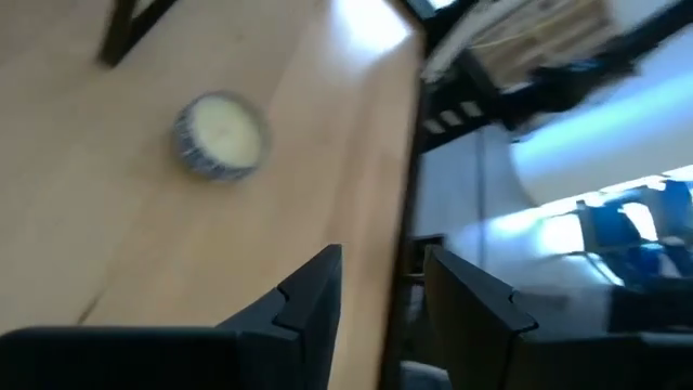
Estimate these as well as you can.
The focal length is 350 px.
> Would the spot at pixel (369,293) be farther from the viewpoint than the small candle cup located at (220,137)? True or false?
true
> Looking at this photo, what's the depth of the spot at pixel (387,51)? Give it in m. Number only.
0.497
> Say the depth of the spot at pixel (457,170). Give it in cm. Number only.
246.2
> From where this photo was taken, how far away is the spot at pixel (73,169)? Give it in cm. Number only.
20.1
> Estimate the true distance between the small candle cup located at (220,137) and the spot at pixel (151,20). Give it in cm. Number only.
11.2
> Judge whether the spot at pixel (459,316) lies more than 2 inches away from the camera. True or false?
true
